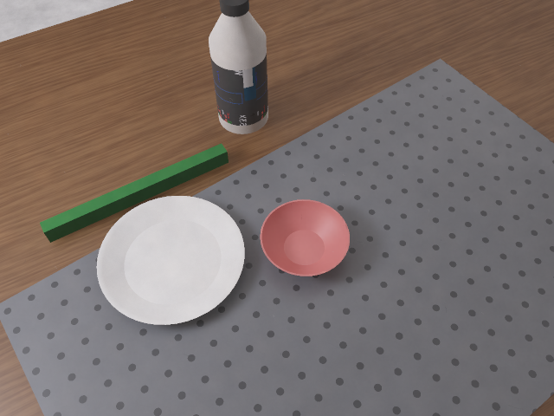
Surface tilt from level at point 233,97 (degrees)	90
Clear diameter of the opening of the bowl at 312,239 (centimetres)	9
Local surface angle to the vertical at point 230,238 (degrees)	66
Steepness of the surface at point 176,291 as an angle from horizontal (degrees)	0
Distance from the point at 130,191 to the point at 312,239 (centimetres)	21
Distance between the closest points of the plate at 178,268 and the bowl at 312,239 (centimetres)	2
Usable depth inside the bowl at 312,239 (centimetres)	2
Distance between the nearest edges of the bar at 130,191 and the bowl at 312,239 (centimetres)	10
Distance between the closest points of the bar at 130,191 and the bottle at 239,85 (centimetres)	4
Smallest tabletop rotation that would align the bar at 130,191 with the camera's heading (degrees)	60
